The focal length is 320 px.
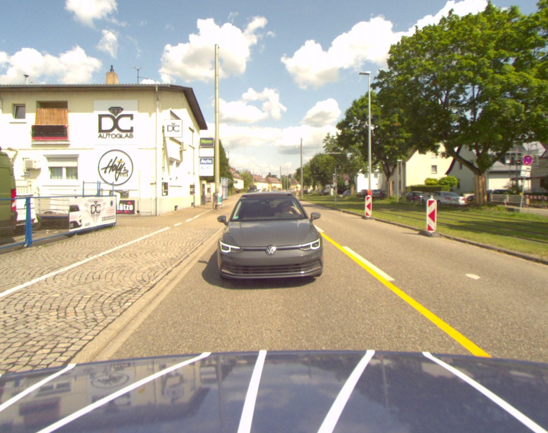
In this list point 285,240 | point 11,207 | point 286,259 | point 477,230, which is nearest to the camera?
point 286,259

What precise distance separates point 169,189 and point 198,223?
482 centimetres

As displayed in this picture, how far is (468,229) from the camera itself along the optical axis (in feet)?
43.9

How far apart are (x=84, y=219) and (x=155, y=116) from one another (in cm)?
906

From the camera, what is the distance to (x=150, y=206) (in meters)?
17.7

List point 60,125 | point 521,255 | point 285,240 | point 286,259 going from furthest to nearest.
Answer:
point 60,125
point 521,255
point 285,240
point 286,259

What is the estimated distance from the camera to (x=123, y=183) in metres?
17.5

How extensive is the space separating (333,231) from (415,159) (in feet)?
180

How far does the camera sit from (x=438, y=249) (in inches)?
345

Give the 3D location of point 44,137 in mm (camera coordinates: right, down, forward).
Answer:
(-12776, -4421, 16965)

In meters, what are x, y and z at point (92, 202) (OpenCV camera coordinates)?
(-6.23, -0.48, 10.70)

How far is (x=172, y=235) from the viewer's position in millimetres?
11325

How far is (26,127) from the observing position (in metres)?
17.1

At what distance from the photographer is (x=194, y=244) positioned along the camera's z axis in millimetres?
9697

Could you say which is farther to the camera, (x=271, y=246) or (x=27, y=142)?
(x=27, y=142)

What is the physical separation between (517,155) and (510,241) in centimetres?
3415

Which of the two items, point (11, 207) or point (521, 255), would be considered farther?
point (11, 207)

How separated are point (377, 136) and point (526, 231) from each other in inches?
1097

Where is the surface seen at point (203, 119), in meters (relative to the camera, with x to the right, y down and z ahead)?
(-6.15, -8.35, 26.69)

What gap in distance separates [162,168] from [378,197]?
1329 inches

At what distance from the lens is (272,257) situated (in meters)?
4.82

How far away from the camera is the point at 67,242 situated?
9.62m

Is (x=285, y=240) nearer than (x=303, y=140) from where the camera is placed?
Yes
